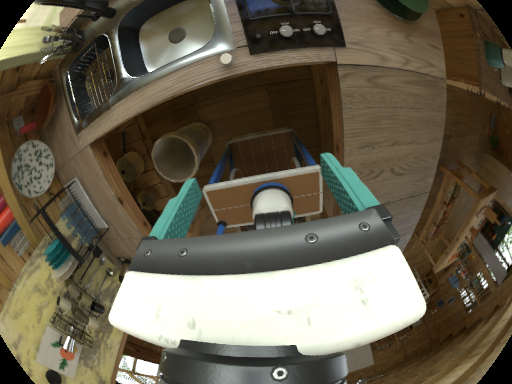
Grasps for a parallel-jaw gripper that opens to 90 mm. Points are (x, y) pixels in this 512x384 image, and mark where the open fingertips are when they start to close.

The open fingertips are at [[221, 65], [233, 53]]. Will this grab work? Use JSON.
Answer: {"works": true}

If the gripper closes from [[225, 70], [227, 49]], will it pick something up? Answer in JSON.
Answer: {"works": true}

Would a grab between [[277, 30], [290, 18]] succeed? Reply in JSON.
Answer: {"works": false, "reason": "slips"}

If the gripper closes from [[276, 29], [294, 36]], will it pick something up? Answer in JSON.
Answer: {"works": true}

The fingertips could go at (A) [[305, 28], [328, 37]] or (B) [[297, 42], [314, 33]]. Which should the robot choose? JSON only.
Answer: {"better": "A", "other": "finger_hits_object"}

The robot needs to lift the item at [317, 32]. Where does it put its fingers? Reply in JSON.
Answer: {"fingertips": [[310, 24], [324, 37]]}

